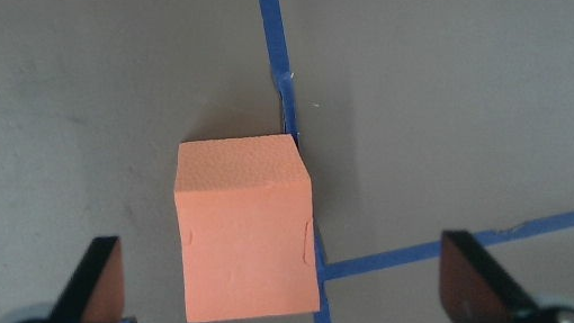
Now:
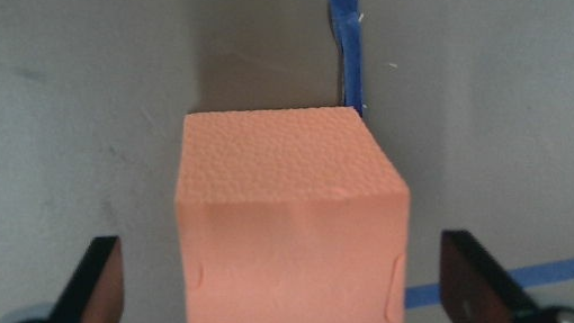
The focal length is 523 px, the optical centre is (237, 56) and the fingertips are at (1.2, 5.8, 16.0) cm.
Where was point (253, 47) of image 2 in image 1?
[223, 98]
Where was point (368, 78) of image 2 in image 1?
[300, 114]
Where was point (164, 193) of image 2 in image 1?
[166, 197]
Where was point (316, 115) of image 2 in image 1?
[265, 140]
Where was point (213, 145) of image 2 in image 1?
[197, 161]
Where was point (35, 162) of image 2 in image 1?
[79, 180]
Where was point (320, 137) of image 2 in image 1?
[265, 153]
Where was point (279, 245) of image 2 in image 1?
[237, 217]
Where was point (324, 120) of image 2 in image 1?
[270, 143]
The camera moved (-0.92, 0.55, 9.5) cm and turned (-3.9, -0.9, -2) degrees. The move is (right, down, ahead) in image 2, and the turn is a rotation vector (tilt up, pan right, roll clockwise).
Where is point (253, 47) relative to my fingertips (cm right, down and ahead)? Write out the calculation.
Match in image 1: (223, 98)
Lens distortion: small
Without the rotation = (223, 98) rotated by (3.9, 0.9, 2) degrees = (230, 62)
Parallax in x = 230 − 253 = -23 px
Pixels from centre = 230 − 237 = -7 px
Depth = (focal length × move right − pixels from centre × move ahead) ÷ parallax = (523 × (-0.92) − (-7) × 9.5) ÷ (-23) = (-481.16 − (-66.5)) ÷ (-23) = -414.66 ÷ (-23) = 18.0 cm
Right of the camera = (x − centre x) × depth ÷ focal length = (253 − 237) × 18.0 ÷ 523 = 0.6 cm
Down from the camera = (y − centre y) × depth ÷ focal length = (47 − 56) × 18.0 ÷ 523 = -0.3 cm
From the fingertips = (right, down, depth) − fingertips = (0.6, -0.3, 18.0) − (1.2, 5.8, 16.0) = (-0.6, -6.1, 2.0) cm
If I closed now, would that point be between the fingertips? no
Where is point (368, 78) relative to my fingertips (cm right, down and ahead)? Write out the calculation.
Match in image 1: (300, 114)
Lens distortion: small
Without the rotation = (300, 114) rotated by (3.9, 0.9, 2) degrees = (307, 81)
Parallax in x = 307 − 368 = -61 px
Pixels from centre = 307 − 237 = 70 px
Depth = (focal length × move right − pixels from centre × move ahead) ÷ parallax = (523 × (-0.92) − 70 × 9.5) ÷ (-61) = (-481.16 − 665) ÷ (-61) = -1146.16 ÷ (-61) = 18.8 cm
Right of the camera = (x − centre x) × depth ÷ focal length = (368 − 237) × 18.8 ÷ 523 = 4.7 cm
Down from the camera = (y − centre y) × depth ÷ focal length = (78 − 56) × 18.8 ÷ 523 = 0.8 cm
From the fingertips = (right, down, depth) − fingertips = (4.7, 0.8, 18.8) − (1.2, 5.8, 16.0) = (3.5, -5.0, 2.8) cm
If I closed now, would that point be between the fingertips? no
